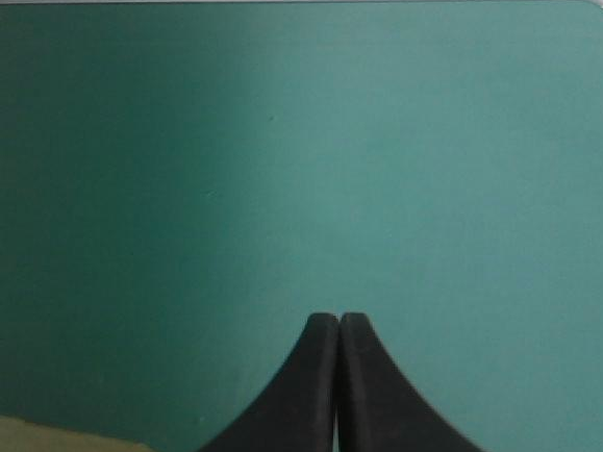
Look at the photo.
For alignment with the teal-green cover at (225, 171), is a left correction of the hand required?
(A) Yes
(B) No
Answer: A
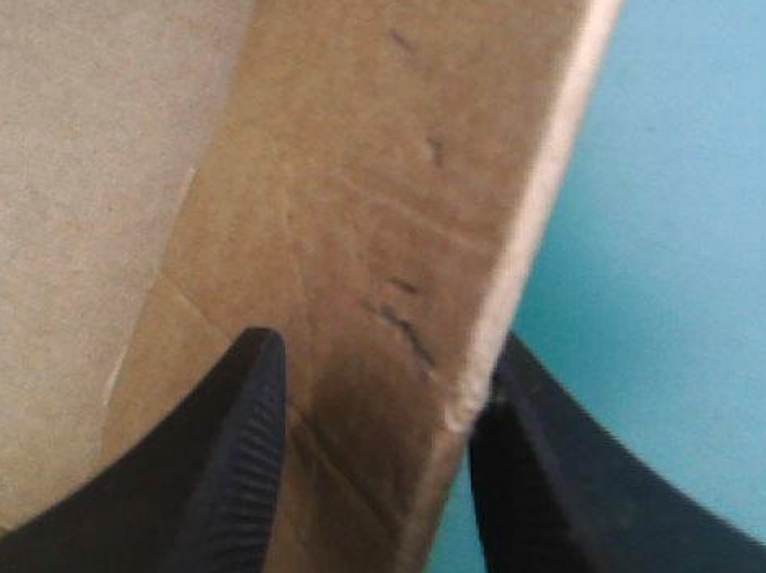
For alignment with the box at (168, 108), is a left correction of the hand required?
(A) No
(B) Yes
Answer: B
